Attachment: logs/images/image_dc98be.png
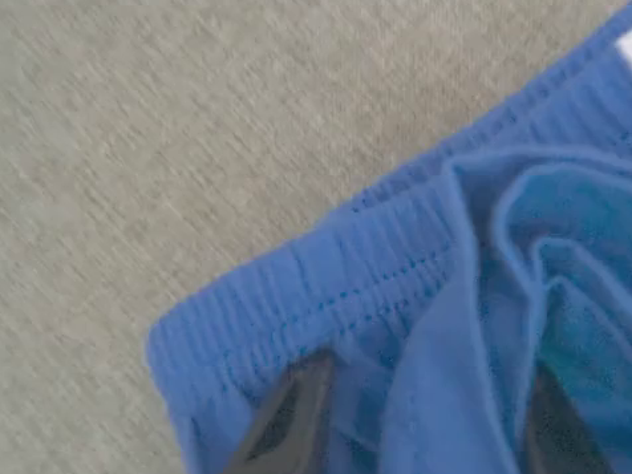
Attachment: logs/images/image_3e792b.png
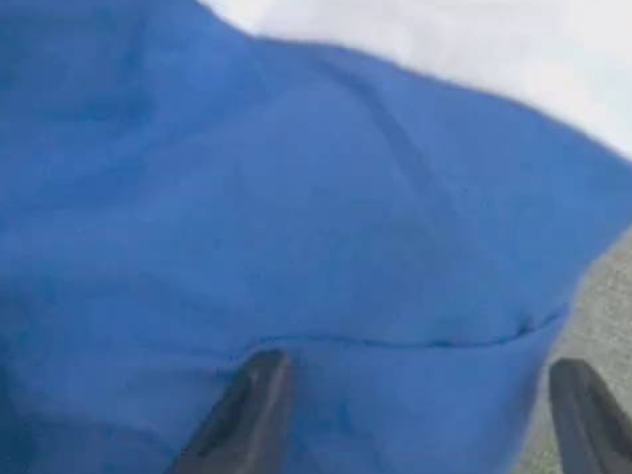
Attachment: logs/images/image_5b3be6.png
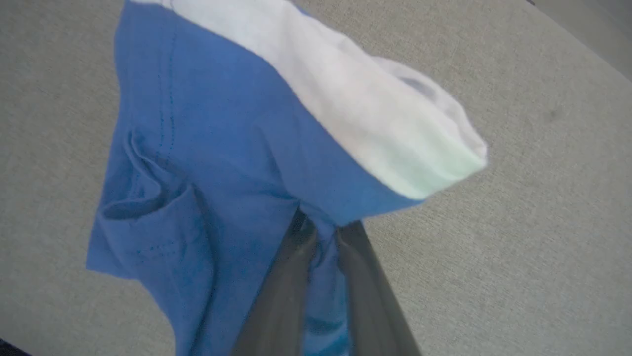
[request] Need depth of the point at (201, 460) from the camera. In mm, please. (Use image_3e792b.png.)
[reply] 82 millimeters
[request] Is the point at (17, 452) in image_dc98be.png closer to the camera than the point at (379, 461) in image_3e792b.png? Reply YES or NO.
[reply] NO
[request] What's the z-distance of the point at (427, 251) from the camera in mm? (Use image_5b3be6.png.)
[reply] 178 millimeters
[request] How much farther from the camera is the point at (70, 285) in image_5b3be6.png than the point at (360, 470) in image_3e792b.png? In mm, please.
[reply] 53 millimeters
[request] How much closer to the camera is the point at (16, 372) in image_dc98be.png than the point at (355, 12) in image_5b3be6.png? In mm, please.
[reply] 36 millimeters
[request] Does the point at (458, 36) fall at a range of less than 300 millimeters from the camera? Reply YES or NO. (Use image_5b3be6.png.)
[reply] YES
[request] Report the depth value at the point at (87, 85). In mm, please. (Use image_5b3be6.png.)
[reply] 159 millimeters
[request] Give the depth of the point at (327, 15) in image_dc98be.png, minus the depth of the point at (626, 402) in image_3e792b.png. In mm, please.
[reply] 28 millimeters
